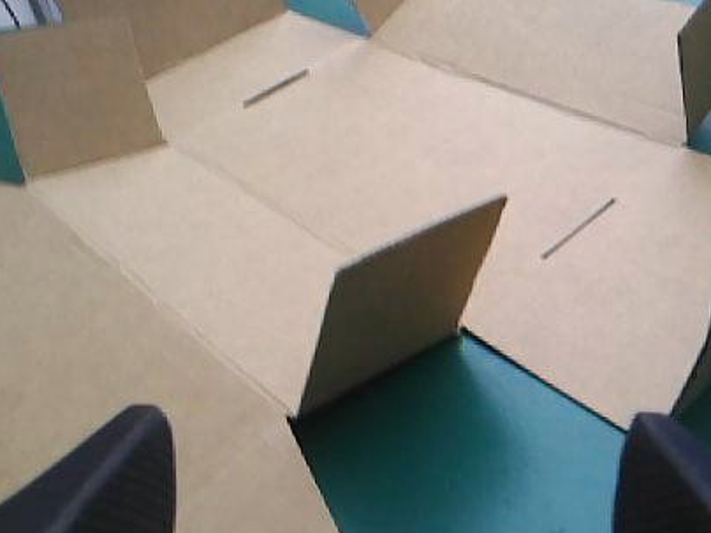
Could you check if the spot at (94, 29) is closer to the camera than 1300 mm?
Yes
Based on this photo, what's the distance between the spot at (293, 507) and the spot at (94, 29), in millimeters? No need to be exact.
338 mm
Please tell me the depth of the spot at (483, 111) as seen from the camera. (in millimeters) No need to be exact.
557 mm
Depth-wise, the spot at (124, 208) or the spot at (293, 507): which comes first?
The spot at (293, 507)
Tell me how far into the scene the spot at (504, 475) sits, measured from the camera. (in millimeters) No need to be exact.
345 mm
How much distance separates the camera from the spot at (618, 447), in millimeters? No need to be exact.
346 mm
